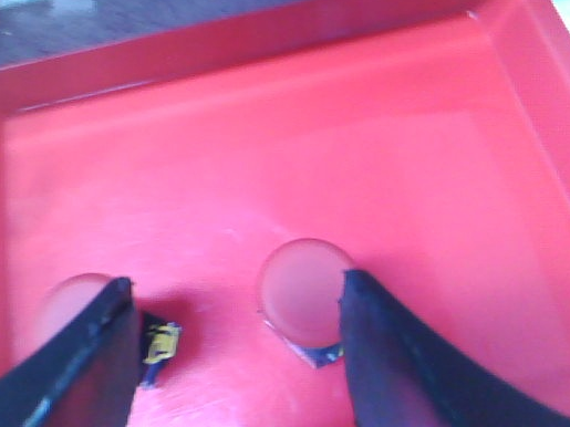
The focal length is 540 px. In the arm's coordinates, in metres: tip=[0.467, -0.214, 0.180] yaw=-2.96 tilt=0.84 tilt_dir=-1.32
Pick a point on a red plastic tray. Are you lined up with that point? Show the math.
Red plastic tray: pixel (402, 123)
Spot straight below the gripper: (276, 387)
Error right in the picture ≈ 0.075 m
Error up in the picture ≈ 0.132 m
Picture right, in the arm's axes = (cos(yaw), sin(yaw)) = (cos(-2.96), sin(-2.96)) = (-0.984, -0.181)
Picture up, in the arm's axes = (-sin(yaw), cos(yaw)) = (0.181, -0.984)
Move = error right × picture right + error up × picture up = 0.075 × (-0.984, -0.181) + 0.132 × (0.181, -0.984) = (-0.050, -0.143) m
Goal = tip + move = (0.467, -0.214) + (-0.050, -0.143) = (0.417, -0.357) m
Length of the move = √((-0.050)² + (-0.143)²) = 0.151 m
Lined up (within 0.02 m)? 0.151 ≥ 0.02, so no
